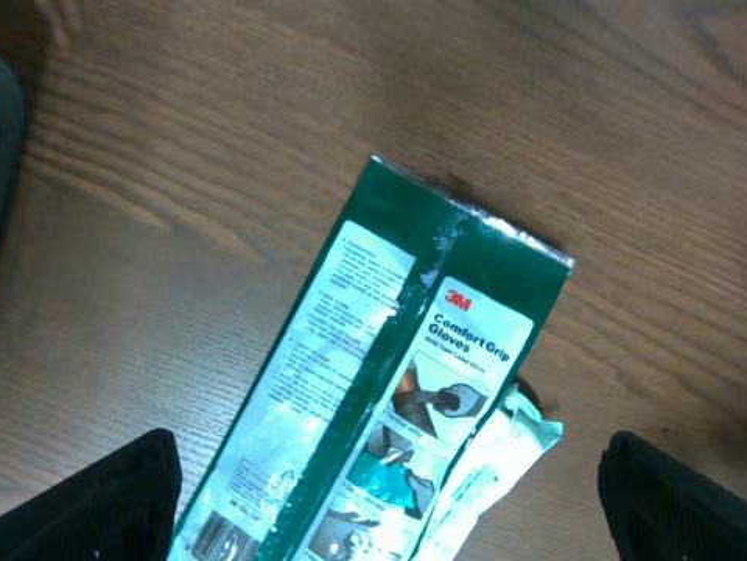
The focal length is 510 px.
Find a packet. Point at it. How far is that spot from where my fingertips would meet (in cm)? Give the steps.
Where the fingertips would meet: at (381, 460), depth ≈ 9.5 cm
Packet: at (430, 293), depth ≈ 29.9 cm
Forward = object depth - fingertip depth = 29.9 - 9.5 = 20.4 cm
Right of the fingertips ≈ 2.7 cm
Down from the fingertips ≈ -2.7 cm
Straight-line distance = sqrt(forward^2 + right^2 + down^2) = sqrt(20.4^2 + 2.7^2 + (-2.7)^2) = 20.8 cm
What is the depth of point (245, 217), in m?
0.313
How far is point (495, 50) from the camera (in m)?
0.319
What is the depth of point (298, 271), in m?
0.317
